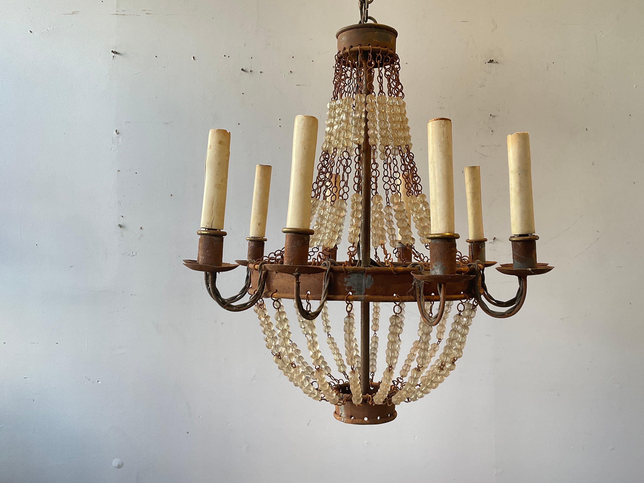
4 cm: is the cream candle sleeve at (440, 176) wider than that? no
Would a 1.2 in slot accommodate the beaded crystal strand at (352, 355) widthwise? yes
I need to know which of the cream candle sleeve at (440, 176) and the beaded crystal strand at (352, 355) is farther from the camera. That would be the beaded crystal strand.
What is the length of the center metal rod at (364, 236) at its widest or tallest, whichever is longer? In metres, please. That's around 0.44 m.
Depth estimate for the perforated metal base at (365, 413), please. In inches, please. Depth: 31 in.
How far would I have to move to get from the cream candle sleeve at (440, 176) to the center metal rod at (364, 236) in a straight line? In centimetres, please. Around 18 cm.
